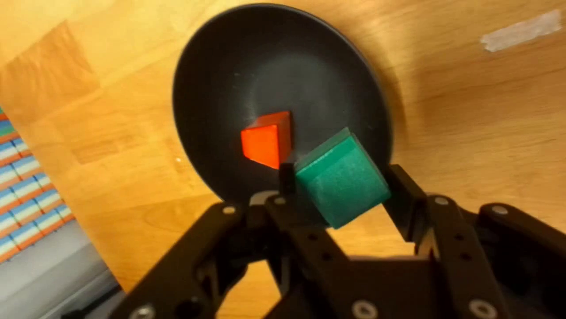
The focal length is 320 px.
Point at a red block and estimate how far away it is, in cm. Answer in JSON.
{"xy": [266, 136], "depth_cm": 25.8}
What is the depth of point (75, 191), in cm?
50.0
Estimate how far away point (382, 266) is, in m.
0.093
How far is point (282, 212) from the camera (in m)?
0.116
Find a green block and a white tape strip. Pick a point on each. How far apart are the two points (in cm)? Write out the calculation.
Green block: at (341, 178), depth ≈ 14.7 cm
White tape strip: at (543, 25), depth ≈ 20.1 cm
Offset in the image plane ≈ 16.3 cm
Depth offset = 20.1 - 14.7 = 5.4 cm
Straight-line distance = √(offset in the image plane² + depth offset²) = √(16.3² + 5.4²) = 17.2 cm
